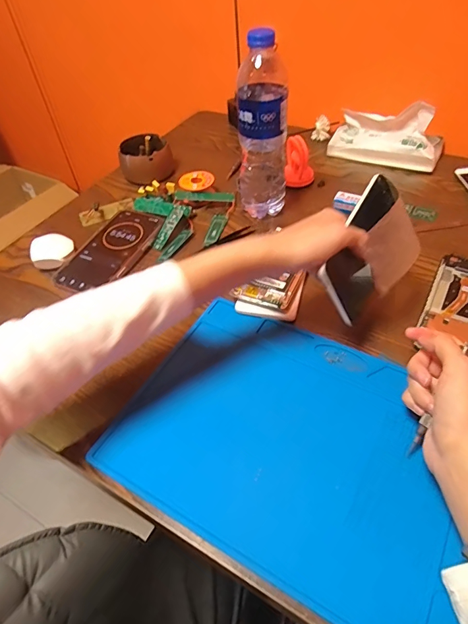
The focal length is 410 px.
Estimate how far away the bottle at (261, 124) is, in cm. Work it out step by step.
Edges: (262, 27), (261, 219)
Physical size: about 25.1 cm
Size in the image = sqrt((262 - 261)^2 + (219 - 27)^2) = 192 px
Depth = focal length * physical size / size in the image = 410 * 25.1 / 192 = 53.6 cm
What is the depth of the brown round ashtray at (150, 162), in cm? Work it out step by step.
Edges: (118, 160), (174, 160)
Physical size: about 9.5 cm
Size in the image = 174 - 118 = 56 px
Depth = focal length * physical size / size in the image = 410 * 9.5 / 56 = 69.6 cm
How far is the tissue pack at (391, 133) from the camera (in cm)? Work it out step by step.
Edges: (334, 132), (442, 148)
Physical size: about 17.8 cm
Size in the image = sqrt((442 - 334)^2 + (148 - 132)^2) = 109 px
Depth = focal length * physical size / size in the image = 410 * 17.8 / 109 = 67.0 cm
